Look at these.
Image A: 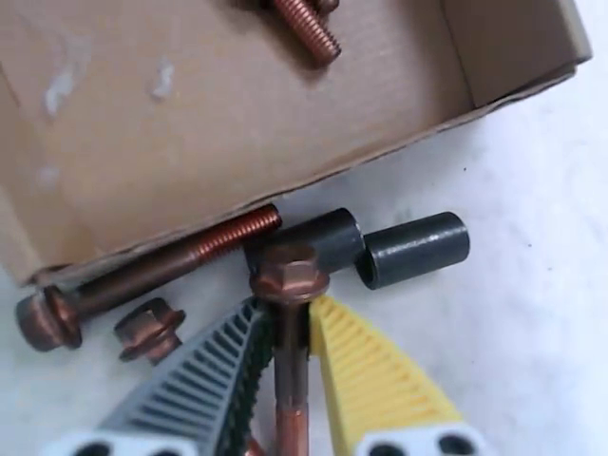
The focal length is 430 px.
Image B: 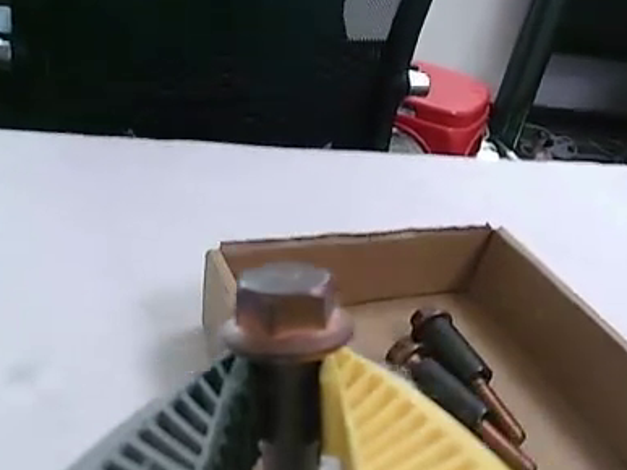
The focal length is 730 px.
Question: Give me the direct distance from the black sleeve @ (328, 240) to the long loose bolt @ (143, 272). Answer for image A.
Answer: Around 60 mm

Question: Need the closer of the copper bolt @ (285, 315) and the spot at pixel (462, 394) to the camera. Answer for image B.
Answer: The copper bolt @ (285, 315)

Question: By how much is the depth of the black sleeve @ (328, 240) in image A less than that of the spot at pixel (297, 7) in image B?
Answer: 599 mm

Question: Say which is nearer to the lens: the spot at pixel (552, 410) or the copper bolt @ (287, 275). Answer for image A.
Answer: The copper bolt @ (287, 275)

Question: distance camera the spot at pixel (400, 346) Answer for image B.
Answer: Around 306 mm

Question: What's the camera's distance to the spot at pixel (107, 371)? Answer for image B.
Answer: Around 299 mm

